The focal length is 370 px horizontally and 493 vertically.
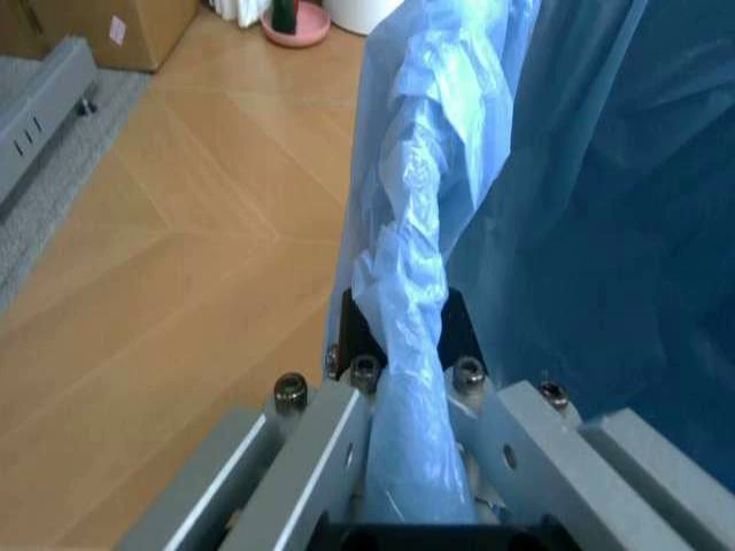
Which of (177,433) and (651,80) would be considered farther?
(177,433)

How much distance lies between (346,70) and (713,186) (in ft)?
3.31

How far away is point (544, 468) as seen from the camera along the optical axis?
0.230 ft

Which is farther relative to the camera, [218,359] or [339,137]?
[339,137]

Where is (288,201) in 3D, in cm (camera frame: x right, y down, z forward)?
(-15.7, -11.7, 75.4)

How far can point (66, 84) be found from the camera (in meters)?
0.79

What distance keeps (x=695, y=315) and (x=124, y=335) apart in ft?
2.18

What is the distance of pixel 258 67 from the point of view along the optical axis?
1.03 meters

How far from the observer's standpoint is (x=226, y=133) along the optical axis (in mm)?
859

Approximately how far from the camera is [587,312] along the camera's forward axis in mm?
209

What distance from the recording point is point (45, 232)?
2.192 ft

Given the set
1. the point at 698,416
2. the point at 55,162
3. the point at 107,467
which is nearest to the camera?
the point at 698,416

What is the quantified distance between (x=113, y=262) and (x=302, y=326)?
35.1cm

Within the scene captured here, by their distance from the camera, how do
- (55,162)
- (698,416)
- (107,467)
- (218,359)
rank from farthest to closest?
(55,162) → (218,359) → (107,467) → (698,416)

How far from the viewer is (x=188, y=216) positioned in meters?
0.71

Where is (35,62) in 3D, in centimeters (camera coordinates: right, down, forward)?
(-85.4, -41.7, 95.2)

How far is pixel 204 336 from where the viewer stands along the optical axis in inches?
22.83

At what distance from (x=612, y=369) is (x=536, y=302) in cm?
4.7

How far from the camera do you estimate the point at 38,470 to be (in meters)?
0.47

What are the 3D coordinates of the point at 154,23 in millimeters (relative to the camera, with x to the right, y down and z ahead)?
(-548, -493, 952)

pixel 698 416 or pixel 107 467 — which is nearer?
pixel 698 416

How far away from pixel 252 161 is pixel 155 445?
48.4 centimetres

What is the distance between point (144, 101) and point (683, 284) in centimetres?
106.1
